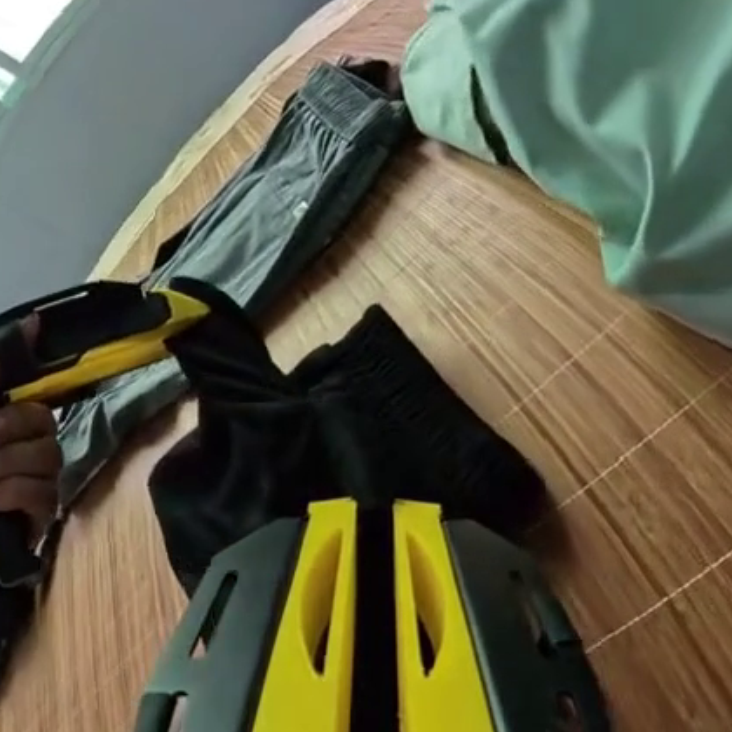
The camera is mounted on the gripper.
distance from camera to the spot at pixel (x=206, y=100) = 62 inches.
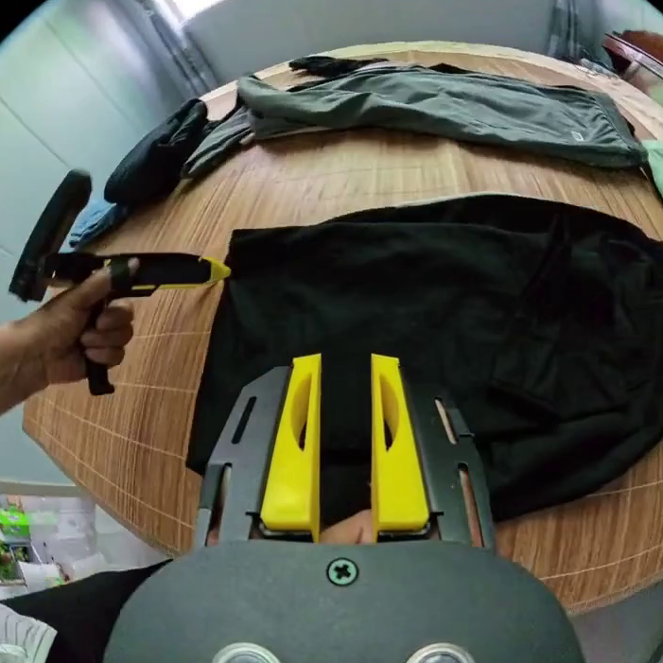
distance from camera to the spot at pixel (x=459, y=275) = 7 inches.
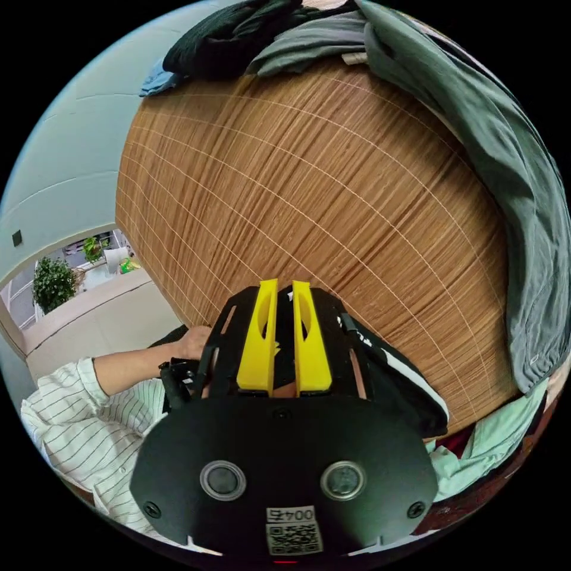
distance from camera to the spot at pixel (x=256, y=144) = 6 inches.
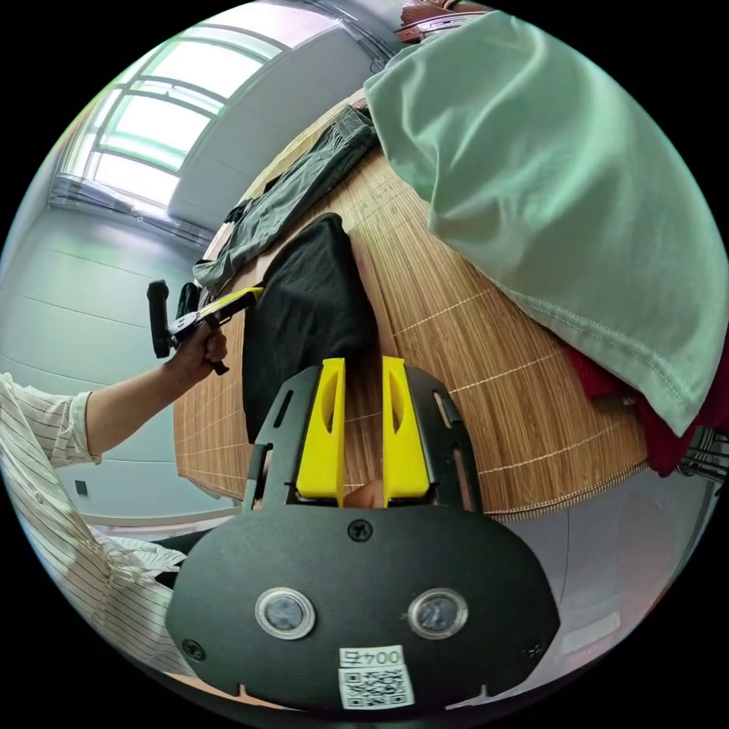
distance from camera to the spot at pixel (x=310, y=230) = 10 inches.
